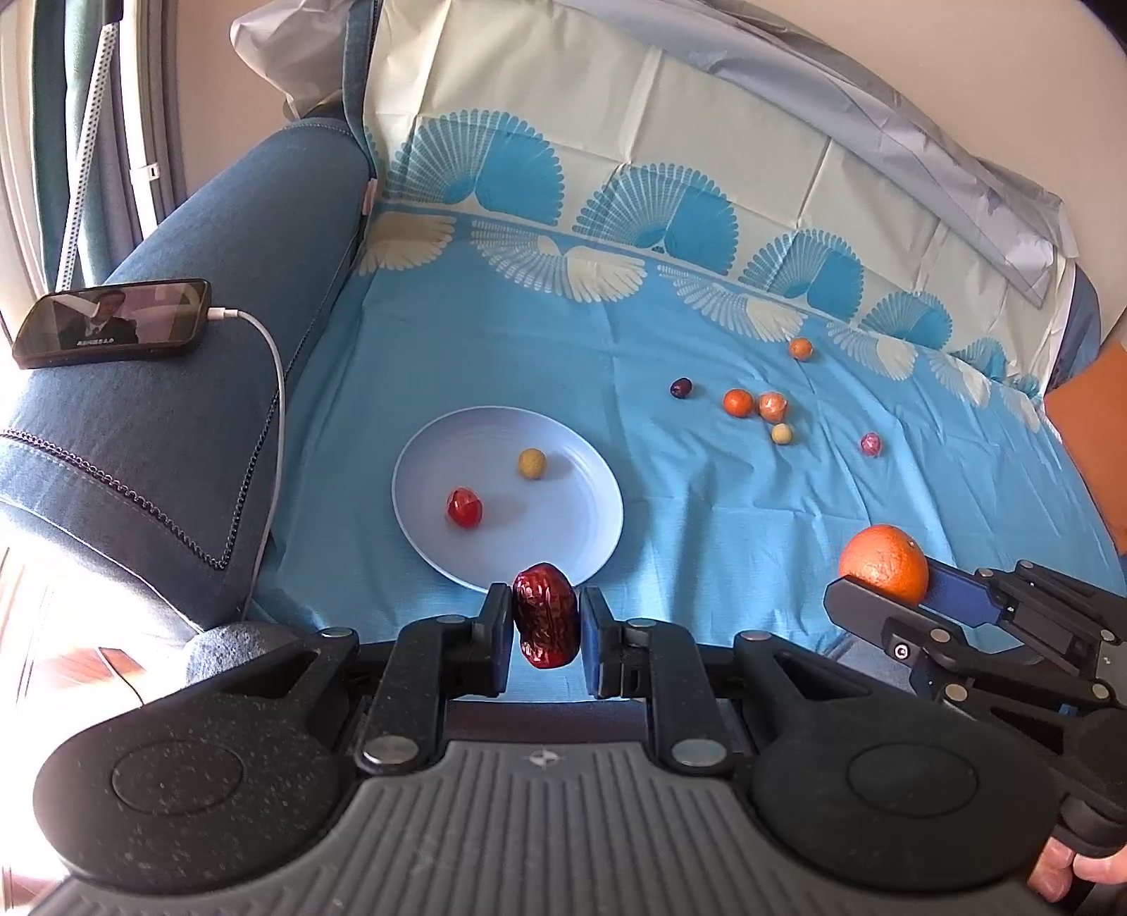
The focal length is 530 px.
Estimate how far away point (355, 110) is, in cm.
58.3
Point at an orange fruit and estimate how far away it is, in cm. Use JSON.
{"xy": [882, 554], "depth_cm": 15.7}
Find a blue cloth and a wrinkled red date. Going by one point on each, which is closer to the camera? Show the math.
Blue cloth: pixel (737, 529), depth ≈ 50.4 cm
Wrinkled red date: pixel (546, 611), depth ≈ 13.8 cm
Comparison: 13.8 < 50.4
Answer: wrinkled red date
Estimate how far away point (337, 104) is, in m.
0.62
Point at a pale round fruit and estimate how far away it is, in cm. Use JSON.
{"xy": [530, 466], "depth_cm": 47.2}
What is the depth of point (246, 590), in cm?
33.0
